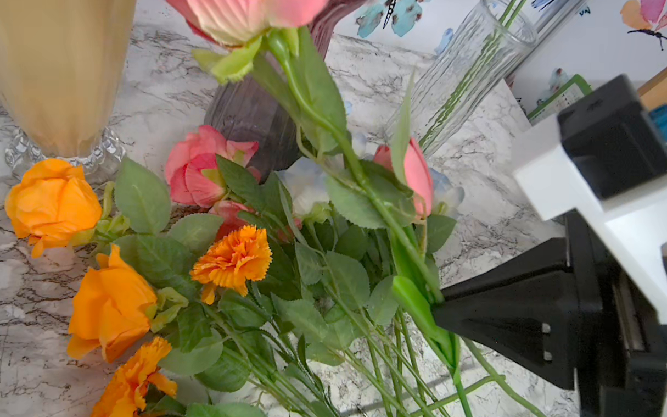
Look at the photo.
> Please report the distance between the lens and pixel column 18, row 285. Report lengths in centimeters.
26.1 cm.
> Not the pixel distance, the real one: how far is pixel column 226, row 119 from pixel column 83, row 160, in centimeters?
12.6 cm.
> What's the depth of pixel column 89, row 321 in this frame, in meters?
0.238 m.
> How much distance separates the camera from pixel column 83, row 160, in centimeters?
30.0 cm.
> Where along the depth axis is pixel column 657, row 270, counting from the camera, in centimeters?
15.3 cm.
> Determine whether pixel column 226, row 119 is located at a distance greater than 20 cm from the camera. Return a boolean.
True
